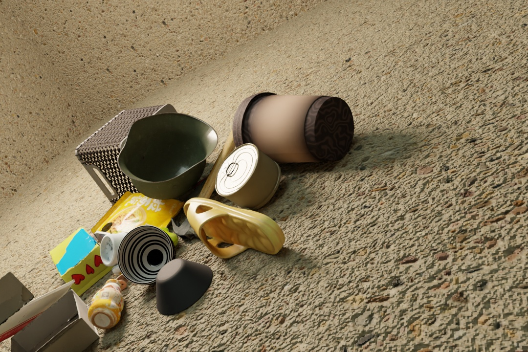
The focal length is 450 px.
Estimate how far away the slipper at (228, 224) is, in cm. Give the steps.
Edge pixels: (184, 212), (284, 240)
True size across the view ≈ 19.3 cm
Size in the image = √((284 - 184)² + (240 - 212)²) = 104 px
Distance = focal length × true size / size in the image = 450 × 19.3 / 104 = 83.5 cm
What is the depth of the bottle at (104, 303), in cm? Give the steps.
Edge pixels: (114, 278), (99, 328)
True size across the view ≈ 10.4 cm
Size in the image = √((114 - 99)² + (328 - 278)²) = 52 px
Distance = focal length × true size / size in the image = 450 × 10.4 / 52 = 90.0 cm
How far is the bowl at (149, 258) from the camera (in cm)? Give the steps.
Edge pixels: (146, 225), (146, 284)
True size across the view ≈ 12.3 cm
Size in the image = 284 - 225 = 59 px
Distance = focal length × true size / size in the image = 450 × 12.3 / 59 = 93.8 cm
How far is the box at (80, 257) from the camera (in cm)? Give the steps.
Edge pixels: (64, 240), (97, 282)
True size across the view ≈ 13.9 cm
Size in the image = √((97 - 64)² + (282 - 240)²) = 53 px
Distance = focal length × true size / size in the image = 450 × 13.9 / 53 = 118.0 cm
